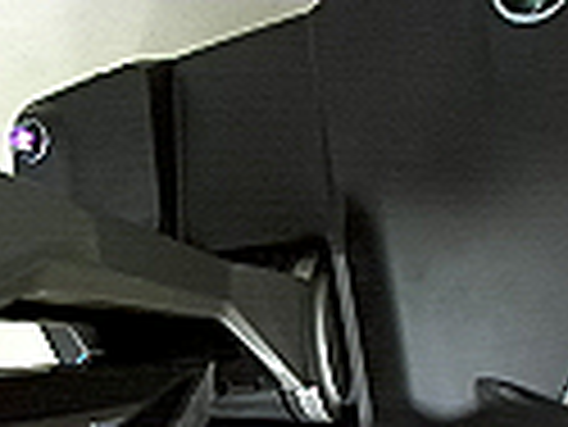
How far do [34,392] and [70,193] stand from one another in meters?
0.351

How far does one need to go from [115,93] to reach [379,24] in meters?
0.301

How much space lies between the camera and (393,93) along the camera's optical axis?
1.187ft

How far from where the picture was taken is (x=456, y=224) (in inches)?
13.70

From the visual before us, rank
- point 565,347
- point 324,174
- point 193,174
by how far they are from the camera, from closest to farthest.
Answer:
point 565,347
point 324,174
point 193,174

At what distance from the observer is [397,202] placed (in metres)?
0.357

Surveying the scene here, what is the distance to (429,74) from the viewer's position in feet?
1.166

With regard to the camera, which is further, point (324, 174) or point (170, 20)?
point (170, 20)

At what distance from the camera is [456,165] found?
13.76 inches

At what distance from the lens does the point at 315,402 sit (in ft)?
0.994

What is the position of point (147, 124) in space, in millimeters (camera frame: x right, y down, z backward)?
(-152, -99, -456)

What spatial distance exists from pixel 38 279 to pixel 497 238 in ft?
1.078

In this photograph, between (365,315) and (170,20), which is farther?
(170,20)

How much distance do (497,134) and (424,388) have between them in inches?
8.75

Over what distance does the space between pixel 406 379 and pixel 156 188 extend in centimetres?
31.3

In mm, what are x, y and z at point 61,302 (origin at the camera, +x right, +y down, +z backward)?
(-90, 36, -164)

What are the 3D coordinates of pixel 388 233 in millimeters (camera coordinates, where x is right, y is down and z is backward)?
(91, 18, -357)

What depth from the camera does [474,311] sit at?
1.115 feet

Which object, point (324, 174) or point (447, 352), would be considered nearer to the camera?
point (447, 352)

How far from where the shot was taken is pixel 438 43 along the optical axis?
1.160 ft

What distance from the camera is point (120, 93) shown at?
47.0 cm

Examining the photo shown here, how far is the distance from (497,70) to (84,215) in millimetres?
335

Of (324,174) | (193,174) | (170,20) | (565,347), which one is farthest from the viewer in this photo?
(170,20)
